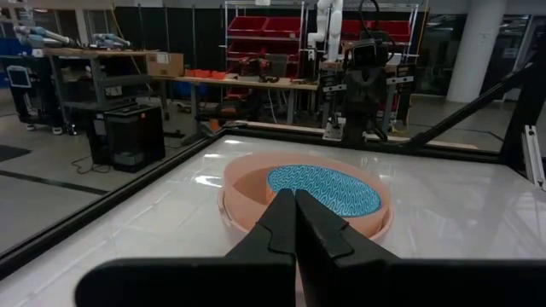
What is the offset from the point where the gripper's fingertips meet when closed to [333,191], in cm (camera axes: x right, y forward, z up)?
(5.2, 18.3, -1.8)

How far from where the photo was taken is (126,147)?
8.060 ft

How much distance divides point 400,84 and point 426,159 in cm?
23.8

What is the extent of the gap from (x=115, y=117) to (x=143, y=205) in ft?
7.483

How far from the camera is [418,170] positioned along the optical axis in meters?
0.617

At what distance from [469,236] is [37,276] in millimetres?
551

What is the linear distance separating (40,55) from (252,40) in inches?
92.44

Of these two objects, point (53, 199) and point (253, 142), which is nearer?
point (253, 142)

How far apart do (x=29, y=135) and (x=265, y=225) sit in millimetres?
4381

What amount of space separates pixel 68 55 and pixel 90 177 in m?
1.489

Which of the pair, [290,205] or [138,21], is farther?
[138,21]

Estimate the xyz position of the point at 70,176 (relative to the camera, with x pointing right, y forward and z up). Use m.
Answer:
(-1.758, 2.348, -0.178)

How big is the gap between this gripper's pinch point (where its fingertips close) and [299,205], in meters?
0.021

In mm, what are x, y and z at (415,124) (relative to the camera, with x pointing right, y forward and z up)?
(1800, 3534, 414)

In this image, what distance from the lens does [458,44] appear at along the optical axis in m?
4.181

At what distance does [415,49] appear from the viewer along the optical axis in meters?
3.470

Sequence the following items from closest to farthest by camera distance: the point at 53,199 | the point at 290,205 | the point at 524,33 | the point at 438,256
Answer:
the point at 290,205 → the point at 438,256 → the point at 53,199 → the point at 524,33

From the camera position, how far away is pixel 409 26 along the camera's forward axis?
3314mm

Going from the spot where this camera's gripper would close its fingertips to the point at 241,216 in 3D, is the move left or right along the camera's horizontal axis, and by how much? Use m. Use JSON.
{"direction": "left", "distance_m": 0.041}

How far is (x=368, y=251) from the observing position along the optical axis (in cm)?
6.1

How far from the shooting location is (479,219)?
439 millimetres

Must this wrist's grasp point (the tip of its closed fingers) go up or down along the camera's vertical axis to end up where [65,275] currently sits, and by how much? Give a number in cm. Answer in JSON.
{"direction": "down", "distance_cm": 11.4}

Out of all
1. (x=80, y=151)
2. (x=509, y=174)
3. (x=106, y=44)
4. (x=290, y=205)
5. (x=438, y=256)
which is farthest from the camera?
(x=106, y=44)

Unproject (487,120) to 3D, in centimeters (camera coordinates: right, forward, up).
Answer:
(298.8, 384.1, 50.1)

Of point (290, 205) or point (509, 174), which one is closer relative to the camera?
point (290, 205)

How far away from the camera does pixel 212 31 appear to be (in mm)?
3875

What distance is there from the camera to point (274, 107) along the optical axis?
3407 millimetres
